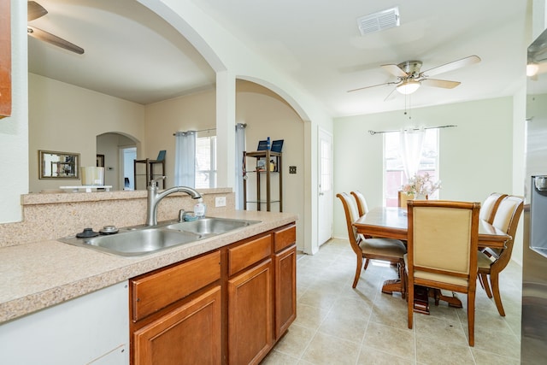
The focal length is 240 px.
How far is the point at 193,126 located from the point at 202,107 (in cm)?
41

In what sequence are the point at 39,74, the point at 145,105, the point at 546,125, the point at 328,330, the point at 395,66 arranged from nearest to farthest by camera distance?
the point at 546,125
the point at 328,330
the point at 395,66
the point at 39,74
the point at 145,105

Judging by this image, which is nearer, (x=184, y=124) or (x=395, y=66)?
(x=395, y=66)

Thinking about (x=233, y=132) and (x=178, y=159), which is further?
(x=178, y=159)

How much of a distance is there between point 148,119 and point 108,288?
5127 mm

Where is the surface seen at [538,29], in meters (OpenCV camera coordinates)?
(1.35, -0.78, 1.25)

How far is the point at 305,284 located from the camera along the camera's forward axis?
284cm

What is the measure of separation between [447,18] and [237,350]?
9.31 ft

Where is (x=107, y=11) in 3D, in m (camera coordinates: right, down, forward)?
(-1.48, -1.52, 2.17)

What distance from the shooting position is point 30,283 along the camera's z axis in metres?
0.63

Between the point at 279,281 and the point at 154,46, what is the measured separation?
2.80m

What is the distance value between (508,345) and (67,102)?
6.00 metres

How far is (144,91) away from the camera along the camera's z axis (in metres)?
4.25

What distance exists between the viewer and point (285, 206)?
13.7 ft

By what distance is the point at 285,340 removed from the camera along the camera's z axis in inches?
72.8

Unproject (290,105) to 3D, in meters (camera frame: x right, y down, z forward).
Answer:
(0.25, -1.14, 3.62)

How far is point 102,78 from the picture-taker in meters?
3.68

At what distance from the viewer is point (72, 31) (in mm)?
2479

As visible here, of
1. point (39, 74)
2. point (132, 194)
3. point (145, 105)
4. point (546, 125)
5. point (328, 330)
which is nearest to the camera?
point (546, 125)

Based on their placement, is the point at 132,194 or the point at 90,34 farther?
the point at 90,34

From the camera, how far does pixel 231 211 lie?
2.09 meters

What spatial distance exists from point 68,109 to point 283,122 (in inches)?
137

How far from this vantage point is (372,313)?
2.22 m
